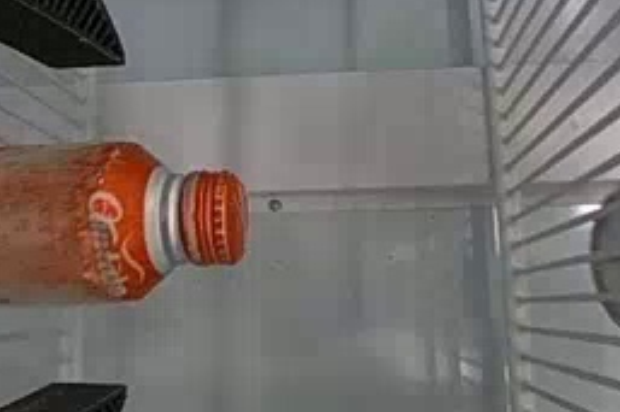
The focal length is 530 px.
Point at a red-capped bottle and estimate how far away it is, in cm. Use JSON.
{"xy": [44, 225], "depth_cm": 18.2}
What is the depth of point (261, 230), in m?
0.358
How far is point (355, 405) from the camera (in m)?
0.337
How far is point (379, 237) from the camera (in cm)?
35.4
